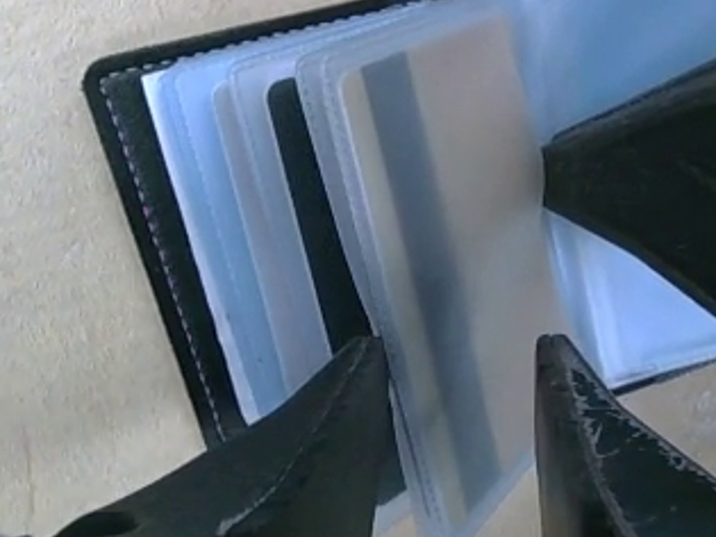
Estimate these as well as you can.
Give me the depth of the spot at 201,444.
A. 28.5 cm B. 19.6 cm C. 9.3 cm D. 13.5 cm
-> B.
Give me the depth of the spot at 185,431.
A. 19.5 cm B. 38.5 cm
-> A.
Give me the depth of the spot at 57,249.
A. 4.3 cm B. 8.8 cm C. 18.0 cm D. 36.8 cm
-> C.
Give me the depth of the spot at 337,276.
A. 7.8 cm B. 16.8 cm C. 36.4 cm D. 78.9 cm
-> B.
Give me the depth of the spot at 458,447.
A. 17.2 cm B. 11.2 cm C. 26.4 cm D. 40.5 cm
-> A.
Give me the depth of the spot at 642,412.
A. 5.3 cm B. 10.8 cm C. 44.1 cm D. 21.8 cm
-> D.
